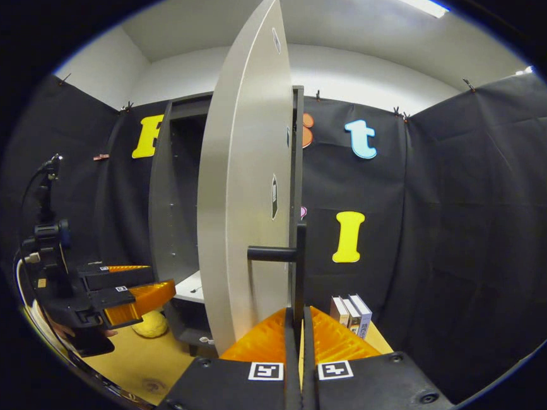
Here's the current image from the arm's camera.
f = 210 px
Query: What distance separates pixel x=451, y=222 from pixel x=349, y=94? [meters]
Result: 1.01 m.
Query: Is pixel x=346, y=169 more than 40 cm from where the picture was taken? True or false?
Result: True.
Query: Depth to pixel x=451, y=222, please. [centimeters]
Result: 66 cm.
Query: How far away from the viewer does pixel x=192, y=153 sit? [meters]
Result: 0.66 m.
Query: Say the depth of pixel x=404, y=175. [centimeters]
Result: 96 cm.
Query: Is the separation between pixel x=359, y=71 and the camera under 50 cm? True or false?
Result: False.
